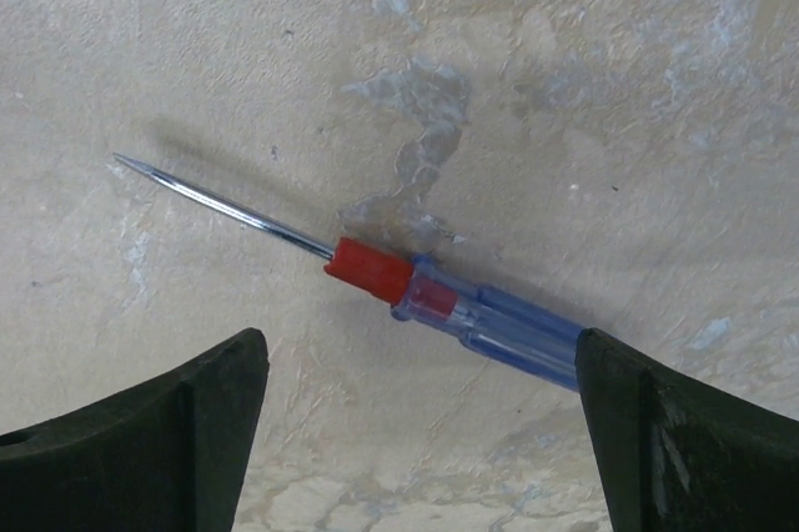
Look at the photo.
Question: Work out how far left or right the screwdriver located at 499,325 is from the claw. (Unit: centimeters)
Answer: Right: 2.3 cm.

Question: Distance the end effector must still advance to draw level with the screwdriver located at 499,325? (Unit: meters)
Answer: Approximately 0.009 m.

